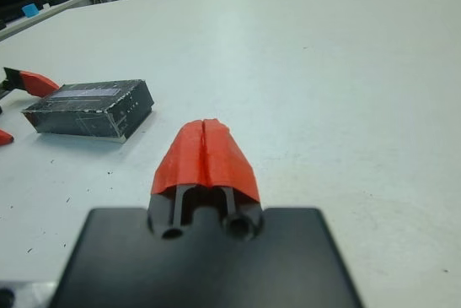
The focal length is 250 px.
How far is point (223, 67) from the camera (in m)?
0.262
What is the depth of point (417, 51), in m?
0.205
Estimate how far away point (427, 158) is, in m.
0.132
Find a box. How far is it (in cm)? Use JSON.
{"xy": [108, 110], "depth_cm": 18.5}
